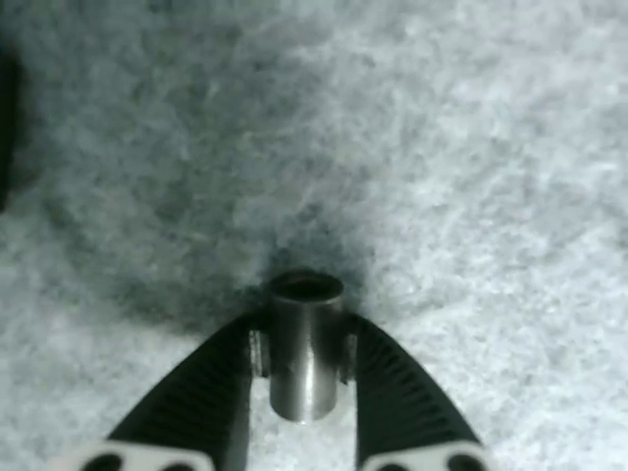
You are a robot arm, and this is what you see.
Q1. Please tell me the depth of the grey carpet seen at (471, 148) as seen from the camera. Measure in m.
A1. approx. 0.098 metres

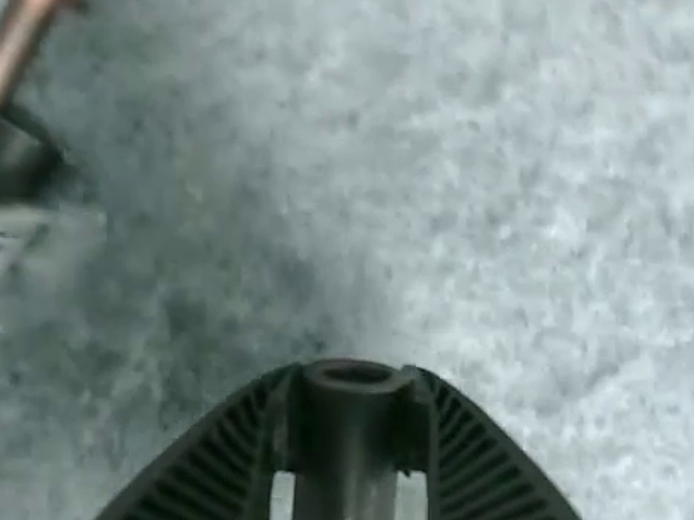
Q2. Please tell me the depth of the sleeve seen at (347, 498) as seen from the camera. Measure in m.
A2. approx. 0.108 metres

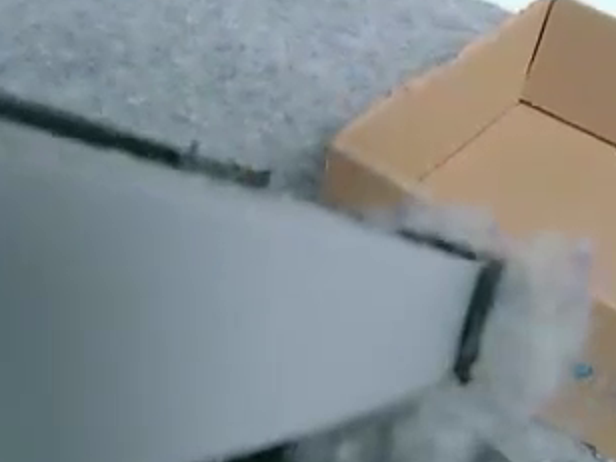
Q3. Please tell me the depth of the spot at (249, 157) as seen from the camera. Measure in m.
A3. approx. 0.328 metres

